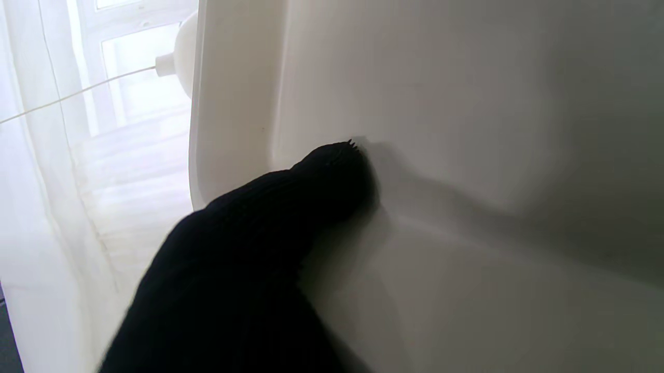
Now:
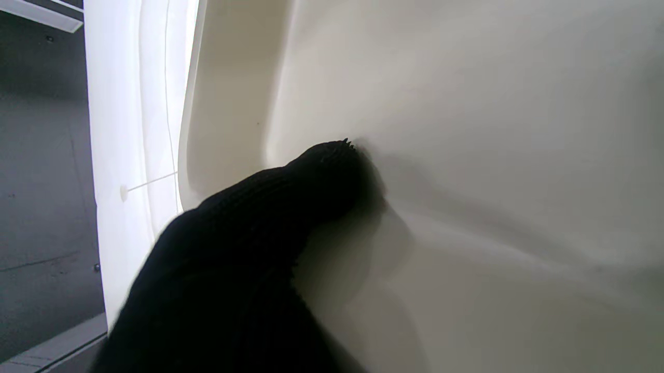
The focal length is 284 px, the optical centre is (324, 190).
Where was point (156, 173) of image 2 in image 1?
[36, 100]
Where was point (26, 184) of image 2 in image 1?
out of view
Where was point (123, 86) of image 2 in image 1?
out of view
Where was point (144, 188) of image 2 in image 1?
[22, 119]
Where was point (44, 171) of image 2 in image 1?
out of view
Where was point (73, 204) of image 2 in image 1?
out of view
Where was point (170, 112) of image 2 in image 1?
[46, 21]
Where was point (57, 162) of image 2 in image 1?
out of view
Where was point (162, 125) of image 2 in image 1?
[37, 39]
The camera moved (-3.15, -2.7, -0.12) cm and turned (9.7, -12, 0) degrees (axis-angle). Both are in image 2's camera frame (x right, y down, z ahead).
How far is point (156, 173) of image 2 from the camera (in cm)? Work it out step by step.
Same point in image 1: (36, 100)
Lens distortion: too large to triangulate
Depth: about 56.4 cm
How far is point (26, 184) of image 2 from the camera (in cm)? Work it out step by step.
Same point in image 1: out of view, so can't triangulate
Depth: about 223.5 cm
